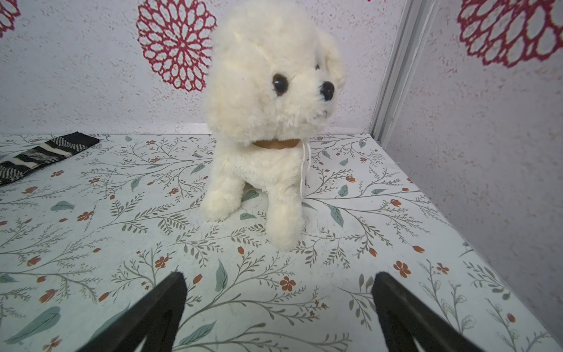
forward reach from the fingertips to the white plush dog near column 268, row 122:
10 centimetres
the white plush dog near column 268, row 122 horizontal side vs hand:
left
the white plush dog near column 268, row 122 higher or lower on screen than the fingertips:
higher
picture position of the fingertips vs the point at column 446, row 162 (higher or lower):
lower
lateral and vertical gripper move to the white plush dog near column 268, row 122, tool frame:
1 centimetre left, 5 centimetres up
